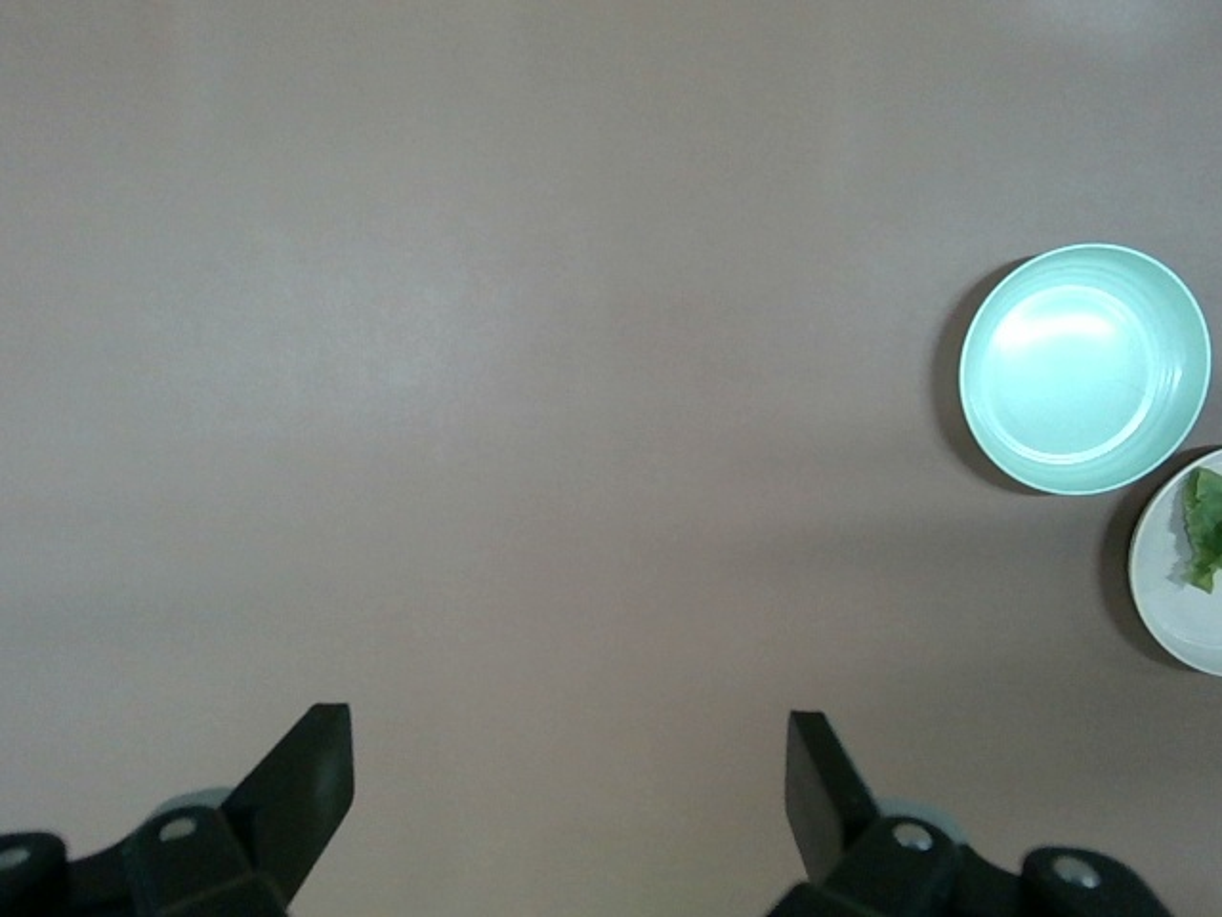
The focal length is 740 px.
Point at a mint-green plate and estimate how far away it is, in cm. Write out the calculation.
Position in the image: (1083, 367)
Opposite edges: (1085, 245), (1085, 493)
Apparent size = 493 - 245 = 248 px
Real size: about 19.8 cm
Depth = focal length * real size / apparent size = 740 * 19.8 / 248 = 59.1 cm
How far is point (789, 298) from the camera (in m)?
0.606
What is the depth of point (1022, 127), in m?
0.586
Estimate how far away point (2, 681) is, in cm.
65.6
